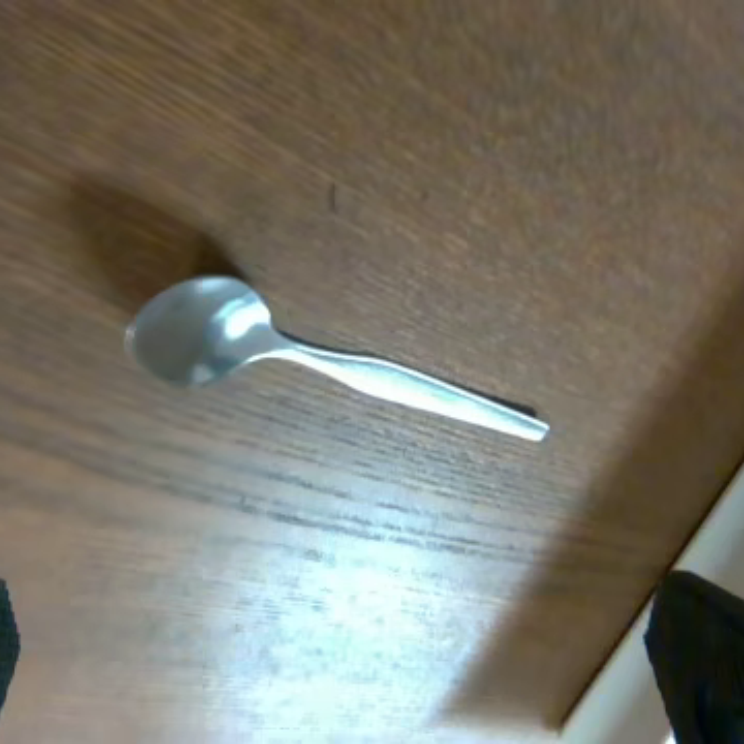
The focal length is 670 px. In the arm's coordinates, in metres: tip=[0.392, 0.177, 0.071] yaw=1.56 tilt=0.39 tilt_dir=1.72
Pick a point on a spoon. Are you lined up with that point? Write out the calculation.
Spoon: pixel (203, 331)
Spot straight below the gripper: (207, 391)
Error right in the image: about 0.000 m
Error up in the image: about 0.017 m
Image right, in the arm's axes = (cos(yaw), sin(yaw)) = (cos(1.56), sin(1.56)) = (0.011, 1.000)
Image up, in the arm's axes = (-sin(yaw), cos(yaw)) = (-1.000, 0.011)
Move = error right * image right + error up * image up = 0.000 * (0.011, 1.000) + 0.017 * (-1.000, 0.011) = (-0.017, 0.000) m
Goal = tip + move = (0.392, 0.177) + (-0.017, 0.000) = (0.375, 0.177) m
Distance to move = sqrt((-0.017)^2 + 0.000^2) = 0.017 m
Lined up (within 0.02 m)? 0.017 < 0.02, so yes
